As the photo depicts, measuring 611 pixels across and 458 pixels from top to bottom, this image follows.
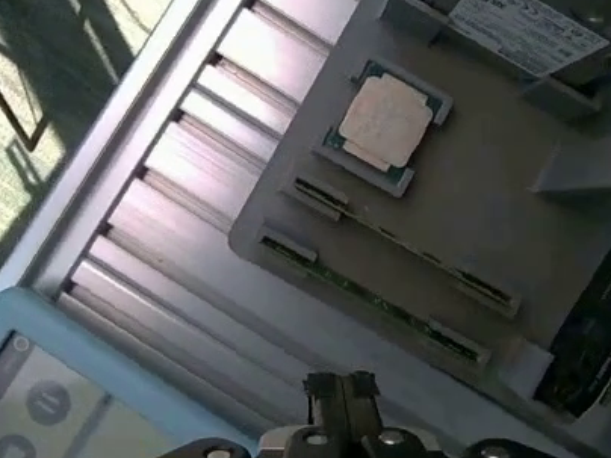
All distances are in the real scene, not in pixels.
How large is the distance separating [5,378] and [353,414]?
0.264 metres

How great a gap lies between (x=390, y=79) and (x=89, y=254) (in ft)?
0.660

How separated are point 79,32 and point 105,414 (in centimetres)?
102.5

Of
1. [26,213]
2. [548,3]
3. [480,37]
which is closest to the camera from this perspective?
[548,3]

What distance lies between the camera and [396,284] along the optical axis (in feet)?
1.136

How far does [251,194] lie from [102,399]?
0.137 meters

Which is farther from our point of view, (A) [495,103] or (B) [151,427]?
(A) [495,103]

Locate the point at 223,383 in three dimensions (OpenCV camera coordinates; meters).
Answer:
(-0.048, 0.090, 0.352)

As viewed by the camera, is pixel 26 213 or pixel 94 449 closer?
pixel 94 449

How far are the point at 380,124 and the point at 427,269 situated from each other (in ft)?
0.289

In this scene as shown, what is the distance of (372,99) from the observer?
0.329 m

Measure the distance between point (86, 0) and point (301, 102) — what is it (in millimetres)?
989

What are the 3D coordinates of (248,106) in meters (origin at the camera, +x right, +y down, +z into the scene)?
(-0.033, -0.072, 0.347)

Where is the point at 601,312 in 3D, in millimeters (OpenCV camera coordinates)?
(149, 42, 299)

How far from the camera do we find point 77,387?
0.320m

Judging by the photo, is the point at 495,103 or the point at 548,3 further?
the point at 495,103

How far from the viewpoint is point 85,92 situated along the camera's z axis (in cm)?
116.1

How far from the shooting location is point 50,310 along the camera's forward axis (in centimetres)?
32.1

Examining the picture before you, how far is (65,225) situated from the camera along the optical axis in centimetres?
34.9

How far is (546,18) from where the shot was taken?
10.13 inches

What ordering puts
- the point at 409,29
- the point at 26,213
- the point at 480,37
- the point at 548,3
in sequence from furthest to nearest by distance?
the point at 26,213
the point at 409,29
the point at 480,37
the point at 548,3

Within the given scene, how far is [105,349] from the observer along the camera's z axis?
0.319 metres

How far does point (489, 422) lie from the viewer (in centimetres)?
35.5
